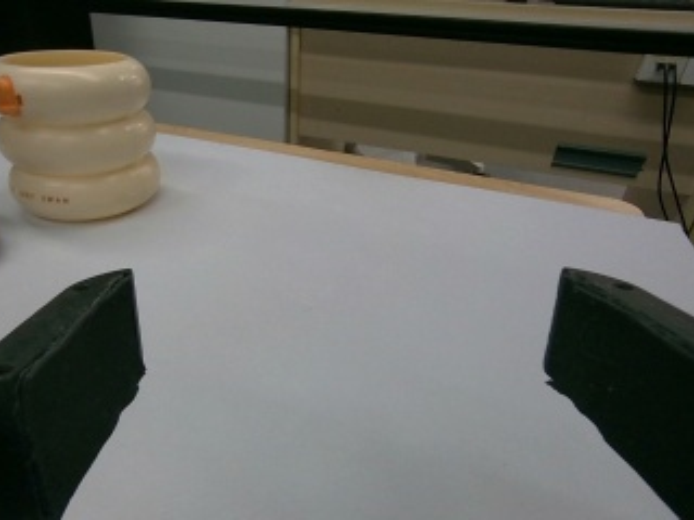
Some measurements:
Question: Which has the larger depth value, the surface at (87, 27) or the surface at (302, 345)?
Answer: The surface at (87, 27)

Question: Which has the larger depth value, the surface at (267, 430) or the surface at (573, 100)?
Answer: The surface at (573, 100)

Question: distance from the surface at (573, 100) to the surface at (562, 144) (feet)?
Answer: 0.4 ft

Question: how far is it the surface at (267, 430) to the surface at (157, 70)
Report lengths in feet.
Answer: 5.5 ft

Question: Estimate the real-world distance between the surface at (302, 345) and the surface at (87, 27). Report lengths in feet.
Answer: 4.9 ft

Question: camera to the surface at (562, 144) distance pls
Report lengths in feet.
Answer: 4.4 ft

